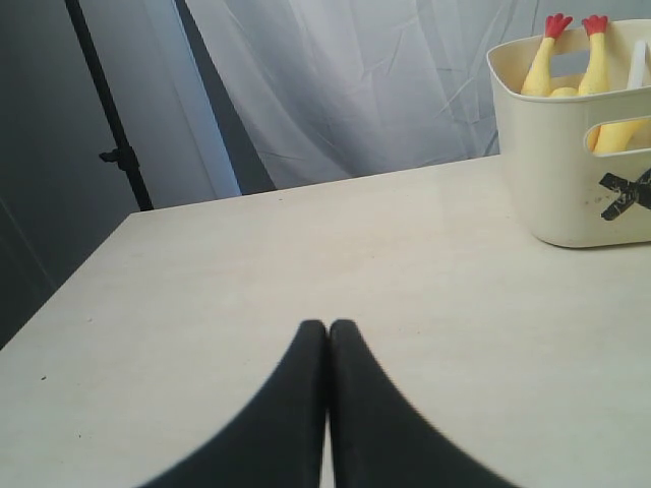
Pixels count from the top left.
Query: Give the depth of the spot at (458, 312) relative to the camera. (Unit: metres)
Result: 0.412m.
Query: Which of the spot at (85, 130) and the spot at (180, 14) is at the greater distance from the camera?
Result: The spot at (85, 130).
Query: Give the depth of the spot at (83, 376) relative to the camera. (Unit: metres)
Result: 0.447m.
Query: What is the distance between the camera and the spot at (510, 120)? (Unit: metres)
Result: 0.445m.
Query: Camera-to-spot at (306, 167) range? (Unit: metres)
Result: 0.978m.
